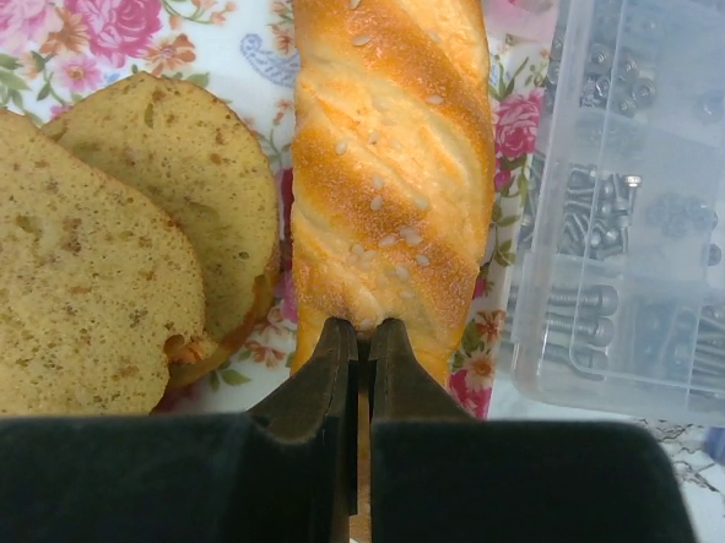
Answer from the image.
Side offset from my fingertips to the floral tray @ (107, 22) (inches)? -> Left: 3.6 in
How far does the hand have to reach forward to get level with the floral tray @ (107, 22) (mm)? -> About 89 mm
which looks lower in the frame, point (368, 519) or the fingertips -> Point (368, 519)
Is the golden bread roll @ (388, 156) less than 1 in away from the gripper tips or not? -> No
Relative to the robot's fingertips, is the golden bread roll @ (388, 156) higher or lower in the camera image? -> Higher
